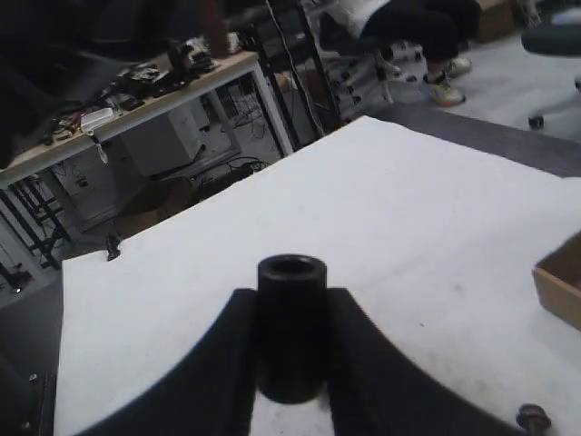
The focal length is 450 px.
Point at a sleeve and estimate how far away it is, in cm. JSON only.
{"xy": [290, 331], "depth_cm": 10.5}
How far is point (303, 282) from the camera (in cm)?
10.4
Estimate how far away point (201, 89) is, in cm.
176.4
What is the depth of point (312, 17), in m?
2.470
